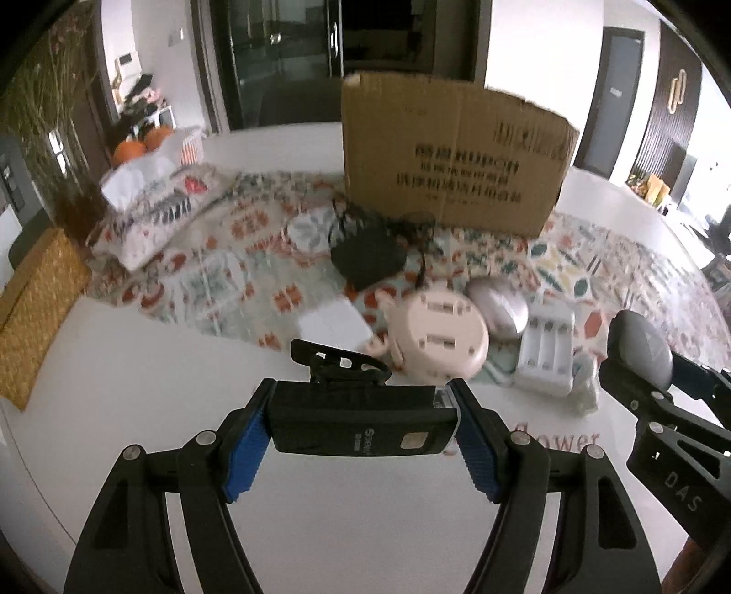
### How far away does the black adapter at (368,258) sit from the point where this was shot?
The distance from the camera to the black adapter at (368,258) is 0.227 m.

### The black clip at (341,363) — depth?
The estimated depth of the black clip at (341,363) from the camera is 0.126 m.

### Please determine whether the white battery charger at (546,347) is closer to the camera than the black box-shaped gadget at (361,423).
nope

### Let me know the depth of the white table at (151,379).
The white table at (151,379) sits 0.189 m from the camera.

